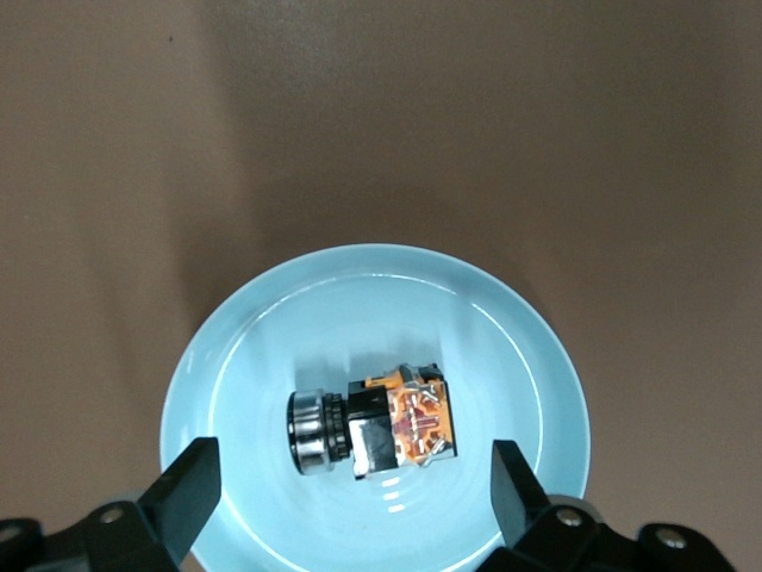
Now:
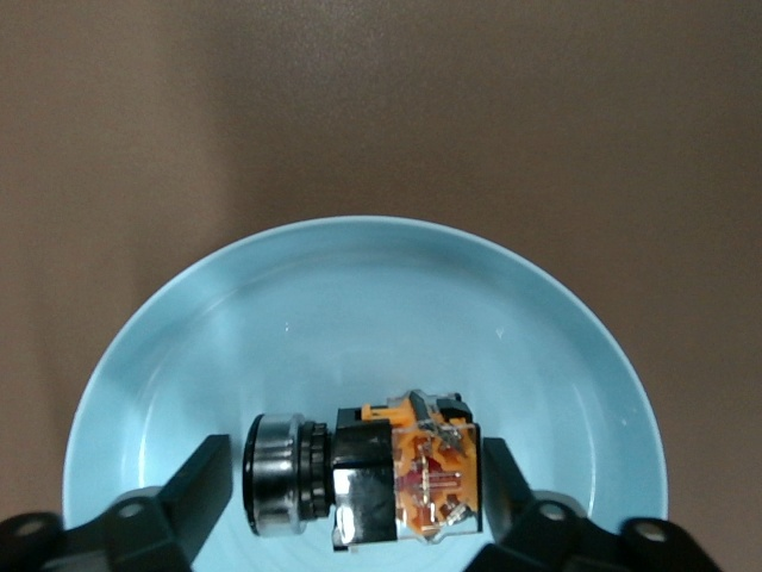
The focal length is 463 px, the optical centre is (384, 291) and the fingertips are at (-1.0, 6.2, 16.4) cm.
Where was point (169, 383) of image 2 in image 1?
[227, 371]
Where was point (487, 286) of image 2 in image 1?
[452, 287]
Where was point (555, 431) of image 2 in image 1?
[510, 388]
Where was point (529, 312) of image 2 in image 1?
[483, 303]
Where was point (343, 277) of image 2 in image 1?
[345, 287]
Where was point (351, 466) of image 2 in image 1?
[361, 418]
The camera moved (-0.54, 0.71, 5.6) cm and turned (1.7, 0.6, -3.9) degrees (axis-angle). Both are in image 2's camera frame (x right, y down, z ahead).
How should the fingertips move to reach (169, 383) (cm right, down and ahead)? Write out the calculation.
In image 1: (227, 371)
Lens distortion: small
Without the rotation = (227, 371) rotated by (-1.7, -0.6, 3.9) degrees = (215, 374)
Shift in x = 215 - 169 = 46 px
Pixels from centre = 215 - 384 = -169 px
Depth = (focal length * move right - pixels from centre * move ahead) / shift = (463 * (-0.54) - (-169) * 5.6) / 46 = (-250.02 - (-946.4)) / 46 = 696.38 / 46 = 15.1 cm
Right of the camera = (x - centre x) * depth / focal length = (169 - 384) * 15.1 / 463 = -7.0 cm
Down from the camera = (y - centre y) * depth / focal length = (383 - 291) * 15.1 / 463 = 3.0 cm
Offset = (right, down, depth) - fingertips = (-7.0, 3.0, 15.1) - (-1.0, 6.2, 16.4) = (-6.0, -3.2, -1.3) cm
Between the fingers? no
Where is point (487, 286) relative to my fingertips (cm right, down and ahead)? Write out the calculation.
In image 1: (452, 287)
Lens distortion: small
Without the rotation = (452, 287) rotated by (-1.7, -0.6, 3.9) degrees = (447, 305)
Shift in x = 447 - 487 = -40 px
Pixels from centre = 447 - 384 = 63 px
Depth = (focal length * move right - pixels from centre * move ahead) / shift = (463 * (-0.54) - 63 * 5.6) / (-40) = (-250.02 - 352.8) / (-40) = -602.82 / (-40) = 15.1 cm
Right of the camera = (x - centre x) * depth / focal length = (487 - 384) * 15.1 / 463 = 3.4 cm
Down from the camera = (y - centre y) * depth / focal length = (286 - 291) * 15.1 / 463 = -0.2 cm
Offset = (right, down, depth) - fingertips = (3.4, -0.2, 15.1) - (-1.0, 6.2, 16.4) = (4.4, -6.4, -1.3) cm
Between the fingers? no
